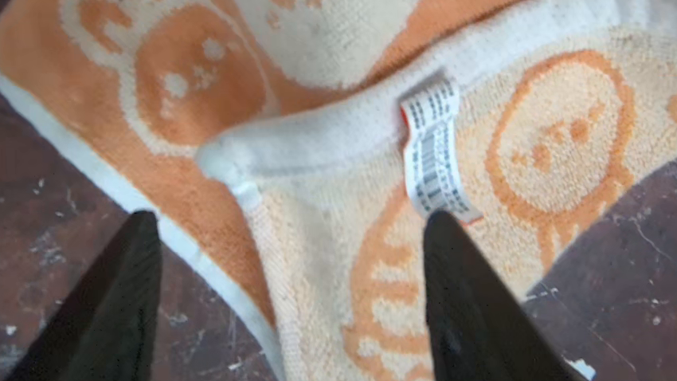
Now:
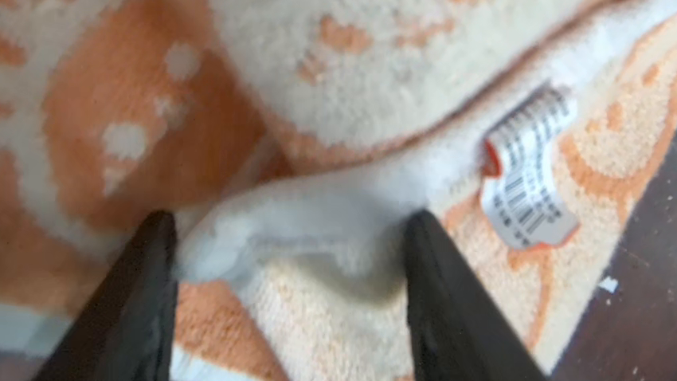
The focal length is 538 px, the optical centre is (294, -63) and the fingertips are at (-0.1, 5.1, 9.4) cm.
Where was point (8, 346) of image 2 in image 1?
[100, 186]
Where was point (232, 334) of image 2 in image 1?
[232, 249]
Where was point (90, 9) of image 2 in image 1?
[167, 6]
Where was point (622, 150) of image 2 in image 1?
[548, 188]
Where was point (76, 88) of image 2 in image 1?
[154, 47]
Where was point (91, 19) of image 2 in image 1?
[166, 12]
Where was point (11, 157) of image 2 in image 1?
[117, 75]
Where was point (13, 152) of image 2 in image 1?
[119, 73]
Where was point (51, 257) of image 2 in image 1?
[129, 142]
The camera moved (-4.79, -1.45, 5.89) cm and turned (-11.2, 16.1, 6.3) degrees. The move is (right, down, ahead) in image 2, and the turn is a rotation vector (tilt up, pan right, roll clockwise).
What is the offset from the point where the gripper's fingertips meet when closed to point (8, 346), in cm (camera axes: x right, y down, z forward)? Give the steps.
In image 1: (100, 186)
Lens distortion: small
Corrected for the turn = (100, 186) rotated by (11.2, -16.1, -6.3) degrees = (-44, 122)
Shift in y = 122 - 346 = -224 px
Pixels from centre = 122 - (-63) = 185 px
Depth = (focal length × move down - pixels from centre × move ahead) / shift = (538 × (-1.45) - 185 × 5.89) / (-224) = (-780.1 - 1089.65) / (-224) = -1869.75 / (-224) = 8.3 cm
Right of the camera ≈ -4.5 cm
Down from the camera ≈ 5.9 cm
Offset = (right, down, depth) - fingertips = (-4.5, 5.9, 8.3) - (-0.1, 5.1, 9.4) = (-4.4, 0.8, -1.1) cm
If I closed now, would that point be between the fingertips? maybe
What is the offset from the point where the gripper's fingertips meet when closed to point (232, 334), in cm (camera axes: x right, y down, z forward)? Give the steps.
In image 1: (232, 249)
Lens distortion: small
Corrected for the turn = (232, 249) rotated by (11.2, -16.1, -6.3) degrees = (112, 148)
Shift in y = 148 - 334 = -186 px
Pixels from centre = 148 - (-63) = 211 px
Depth = (focal length × move down - pixels from centre × move ahead) / shift = (538 × (-1.45) - 211 × 5.89) / (-186) = (-780.1 - 1242.79) / (-186) = -2022.89 / (-186) = 10.9 cm
Right of the camera ≈ -1.3 cm
Down from the camera ≈ 7.5 cm
Offset = (right, down, depth) - fingertips = (-1.3, 7.5, 10.9) - (-0.1, 5.1, 9.4) = (-1.2, 2.4, 1.5) cm
If I closed now, would that point be between the fingertips? no
